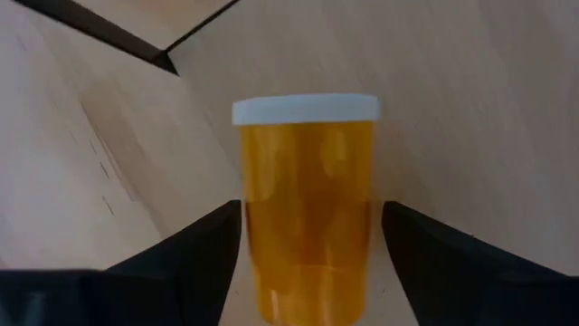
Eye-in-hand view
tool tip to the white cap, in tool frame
0.5 centimeters left, 4.2 centimeters up, 0.8 centimeters back
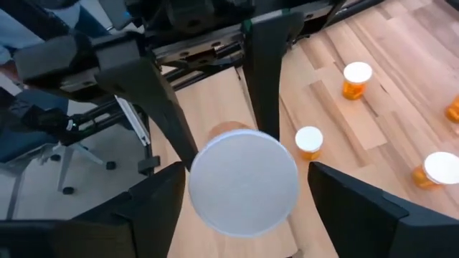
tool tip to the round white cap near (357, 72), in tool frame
22.0 centimeters right, 0.7 centimeters up, 32.8 centimeters forward
